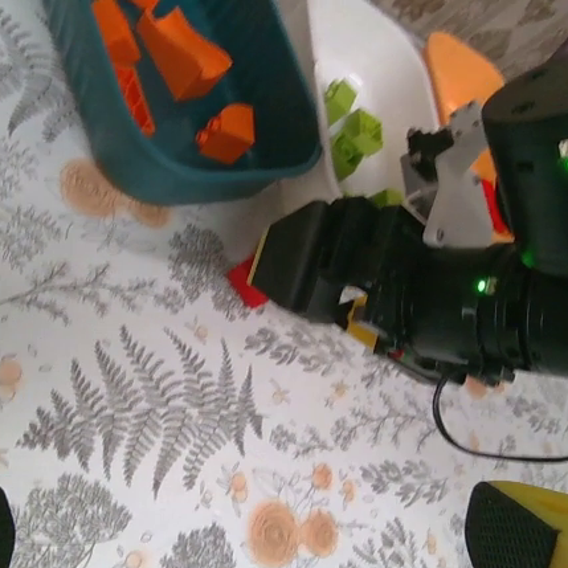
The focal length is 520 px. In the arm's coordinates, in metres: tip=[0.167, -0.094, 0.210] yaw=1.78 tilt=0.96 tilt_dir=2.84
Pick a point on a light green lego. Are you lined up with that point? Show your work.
Light green lego: at (339, 95)
Going straight down, the gripper lands at: (1, 507)
Offset right in the picture ≈ 0.230 m
Offset up in the picture ≈ 0.338 m
Picture right, in the arm's axes = (cos(yaw), sin(yaw)) = (cos(1.78), sin(1.78)) = (-0.208, 0.978)
Picture up, in the arm's axes = (-sin(yaw), cos(yaw)) = (-0.978, -0.208)
Move = offset right × picture right + offset up × picture up = 0.230 × (-0.208, 0.978) + 0.338 × (-0.978, -0.208) = (-0.378, 0.155) m
New position = tip + move = (0.167, -0.094) + (-0.378, 0.155) = (-0.211, 0.061) m
Distance to move = √((-0.378)² + 0.155²) = 0.409 m
Lined up (within 0.02 m)? 0.409 ≥ 0.02, so no
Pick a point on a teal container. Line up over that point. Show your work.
Teal container: at (160, 168)
Going straight down, the gripper lands at: (1, 507)
Offset right in the picture ≈ 0.049 m
Offset up in the picture ≈ 0.178 m
Picture right, in the arm's axes = (cos(yaw), sin(yaw)) = (cos(1.78), sin(1.78)) = (-0.208, 0.978)
Picture up, in the arm's axes = (-sin(yaw), cos(yaw)) = (-0.978, -0.208)
Move = offset right × picture right + offset up × picture up = 0.049 × (-0.208, 0.978) + 0.178 × (-0.978, -0.208) = (-0.184, 0.011) m
New position = tip + move = (0.167, -0.094) + (-0.184, 0.011) = (-0.017, -0.083) m
Distance to move = √((-0.184)² + 0.011²) = 0.184 m
Lined up to begin with (within 0.02 m)? 0.184 ≥ 0.02, so no
